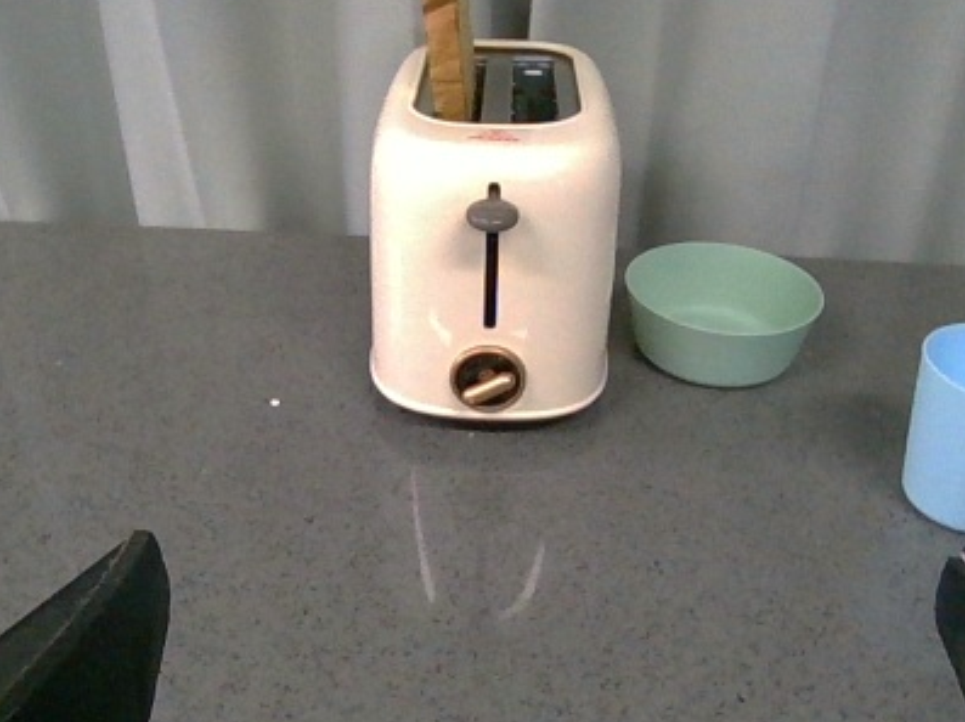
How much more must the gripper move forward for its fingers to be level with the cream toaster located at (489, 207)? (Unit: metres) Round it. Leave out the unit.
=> 0.35
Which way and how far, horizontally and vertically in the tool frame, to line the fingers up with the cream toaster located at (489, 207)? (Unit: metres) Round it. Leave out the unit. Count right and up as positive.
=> [0.01, -0.09]
